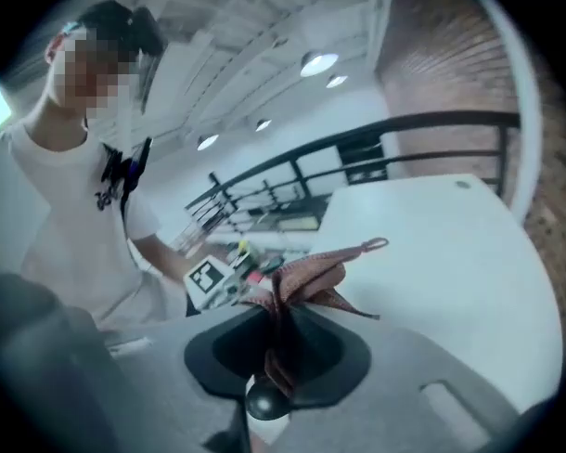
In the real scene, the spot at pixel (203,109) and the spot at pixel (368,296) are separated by 4.24 m, point to point.
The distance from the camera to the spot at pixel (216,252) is 2.42 m.
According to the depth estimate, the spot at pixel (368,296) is 0.23 m from the camera.
